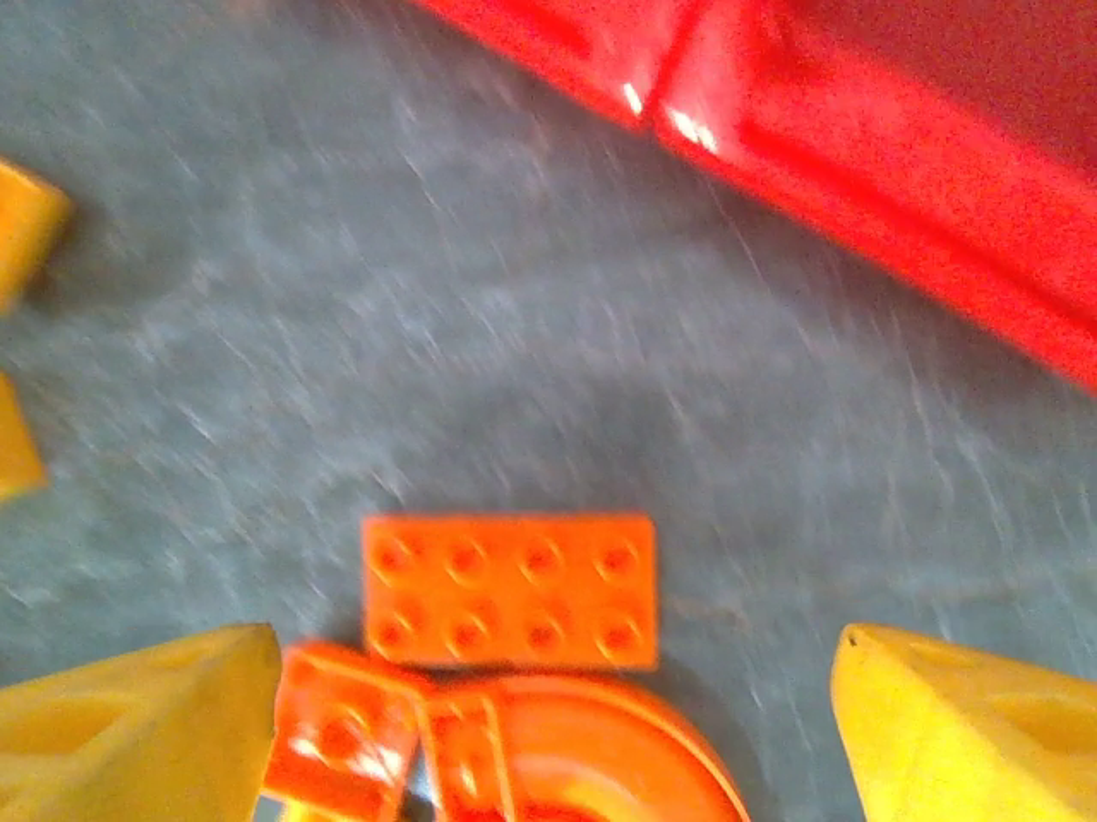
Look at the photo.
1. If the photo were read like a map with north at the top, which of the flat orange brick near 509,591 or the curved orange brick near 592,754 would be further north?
the flat orange brick
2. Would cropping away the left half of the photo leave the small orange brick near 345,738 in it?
no
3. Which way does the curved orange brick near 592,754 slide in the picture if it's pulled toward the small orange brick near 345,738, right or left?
left
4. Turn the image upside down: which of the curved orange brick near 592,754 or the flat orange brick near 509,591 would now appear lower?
the flat orange brick
